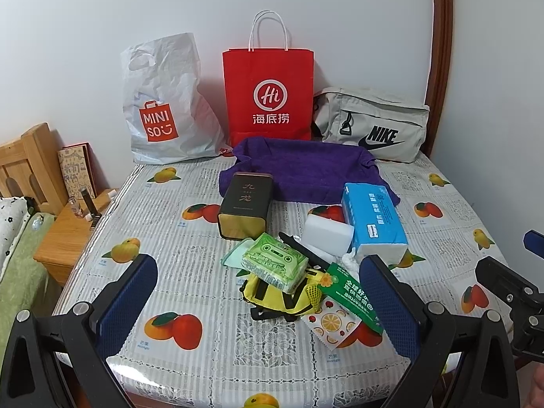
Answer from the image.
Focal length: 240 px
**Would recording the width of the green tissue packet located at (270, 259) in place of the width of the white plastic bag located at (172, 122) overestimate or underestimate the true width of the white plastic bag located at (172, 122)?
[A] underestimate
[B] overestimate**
A

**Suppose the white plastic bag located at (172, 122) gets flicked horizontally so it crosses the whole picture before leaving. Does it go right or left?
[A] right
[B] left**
A

